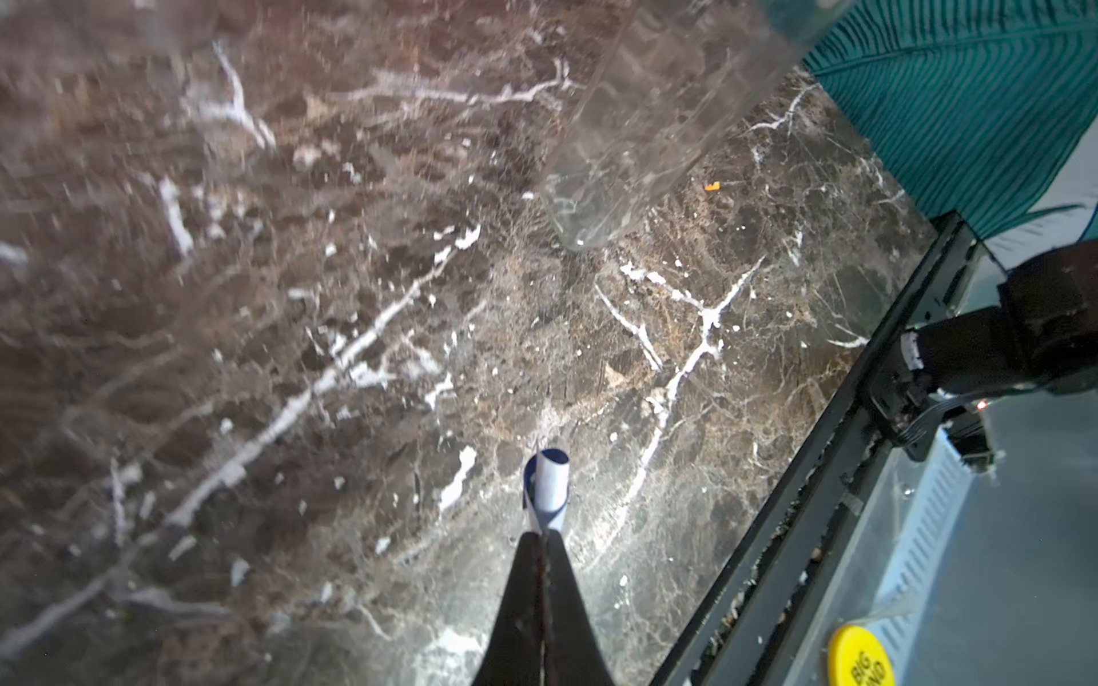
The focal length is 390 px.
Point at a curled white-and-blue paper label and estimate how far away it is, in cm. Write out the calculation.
Location: (549, 488)
Endpoints: (522, 490), (568, 490)
Apparent span = 568 − 522 = 46 px
Actual span ≈ 1.1 cm
Depth = focal length × actual span / apparent span = 390 × 1.1 / 46 = 9.3 cm
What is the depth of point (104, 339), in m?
0.16
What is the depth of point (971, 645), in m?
0.28
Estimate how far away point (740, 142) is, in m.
0.38
